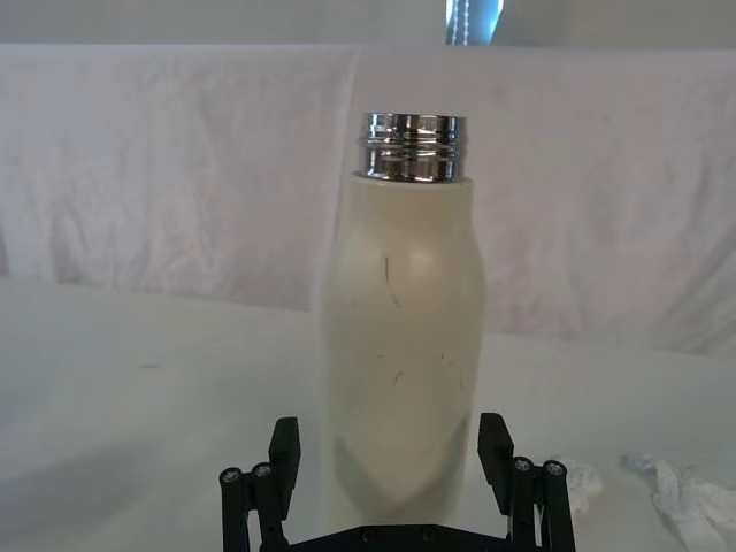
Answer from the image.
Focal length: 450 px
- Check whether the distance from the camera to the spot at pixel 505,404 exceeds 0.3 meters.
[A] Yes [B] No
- [A]
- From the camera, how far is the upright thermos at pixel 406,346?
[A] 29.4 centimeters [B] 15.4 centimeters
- [B]
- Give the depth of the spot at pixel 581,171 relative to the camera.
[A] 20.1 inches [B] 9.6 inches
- [A]
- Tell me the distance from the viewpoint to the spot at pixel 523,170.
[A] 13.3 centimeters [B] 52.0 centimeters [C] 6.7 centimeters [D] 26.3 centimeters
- [B]
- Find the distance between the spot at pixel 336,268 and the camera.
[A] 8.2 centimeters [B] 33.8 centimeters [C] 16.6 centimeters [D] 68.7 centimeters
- [C]
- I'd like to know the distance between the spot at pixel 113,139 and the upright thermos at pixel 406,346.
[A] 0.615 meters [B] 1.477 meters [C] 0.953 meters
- [A]
